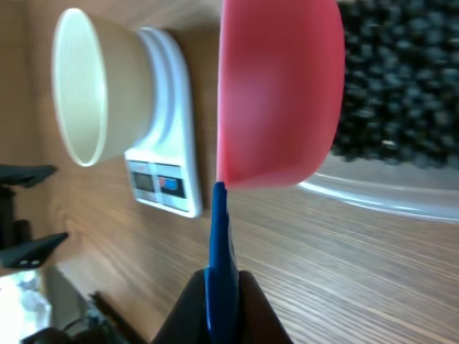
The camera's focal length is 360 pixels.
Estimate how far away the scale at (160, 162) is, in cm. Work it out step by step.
Actual size ≈ 21.5 cm
Edge pixels: (148, 27), (166, 210)
Size in pixels = √((166 - 148)² + (210 - 27)²) = 184 px
Depth = focal length × actual size / size in pixels = 360 × 21.5 / 184 = 42.1 cm
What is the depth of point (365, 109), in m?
0.201
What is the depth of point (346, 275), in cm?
26.9
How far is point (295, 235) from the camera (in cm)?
30.4
